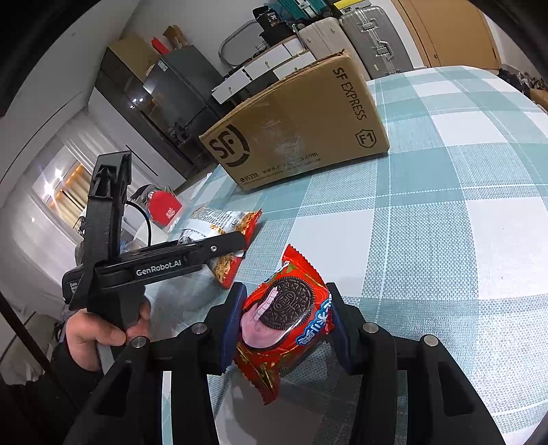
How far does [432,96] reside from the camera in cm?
19.4

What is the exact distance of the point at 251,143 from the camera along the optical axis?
0.217 meters

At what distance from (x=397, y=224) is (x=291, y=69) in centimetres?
171.6

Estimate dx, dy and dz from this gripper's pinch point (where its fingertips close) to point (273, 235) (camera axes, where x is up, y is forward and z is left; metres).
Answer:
(0.038, 0.073, 0.010)

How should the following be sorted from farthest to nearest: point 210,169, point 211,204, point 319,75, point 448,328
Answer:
point 210,169 → point 211,204 → point 319,75 → point 448,328

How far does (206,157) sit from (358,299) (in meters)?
2.641

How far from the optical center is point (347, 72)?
125 millimetres

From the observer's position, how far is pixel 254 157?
23.2 centimetres

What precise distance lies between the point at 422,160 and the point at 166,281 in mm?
361

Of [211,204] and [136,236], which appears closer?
[211,204]

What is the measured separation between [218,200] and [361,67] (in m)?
1.539

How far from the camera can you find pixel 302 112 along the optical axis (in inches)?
6.67

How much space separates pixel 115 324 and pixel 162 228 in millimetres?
832

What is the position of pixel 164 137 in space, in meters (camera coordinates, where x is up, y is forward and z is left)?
(1.295, 2.173, 1.526)

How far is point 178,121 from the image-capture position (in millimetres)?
1891

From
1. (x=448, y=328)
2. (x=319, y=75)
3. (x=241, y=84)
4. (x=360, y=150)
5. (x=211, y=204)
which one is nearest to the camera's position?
(x=448, y=328)

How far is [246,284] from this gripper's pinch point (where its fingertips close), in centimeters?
6.3

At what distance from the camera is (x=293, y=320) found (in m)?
0.092

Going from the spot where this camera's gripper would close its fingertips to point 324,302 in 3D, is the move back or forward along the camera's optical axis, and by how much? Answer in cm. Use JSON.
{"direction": "back", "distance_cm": 3.2}

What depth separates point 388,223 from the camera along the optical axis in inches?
5.37

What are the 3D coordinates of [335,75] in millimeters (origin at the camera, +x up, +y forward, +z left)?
(133, 130, -43)

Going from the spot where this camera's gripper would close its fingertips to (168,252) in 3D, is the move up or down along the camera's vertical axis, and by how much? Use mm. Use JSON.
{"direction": "up", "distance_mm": 26}

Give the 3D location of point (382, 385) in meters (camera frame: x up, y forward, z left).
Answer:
(-0.043, 0.045, -0.029)

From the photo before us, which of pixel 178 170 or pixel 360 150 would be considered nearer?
pixel 360 150

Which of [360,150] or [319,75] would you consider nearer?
[319,75]

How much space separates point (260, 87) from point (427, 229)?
2.009 meters

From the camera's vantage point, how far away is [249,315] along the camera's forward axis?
0.100m
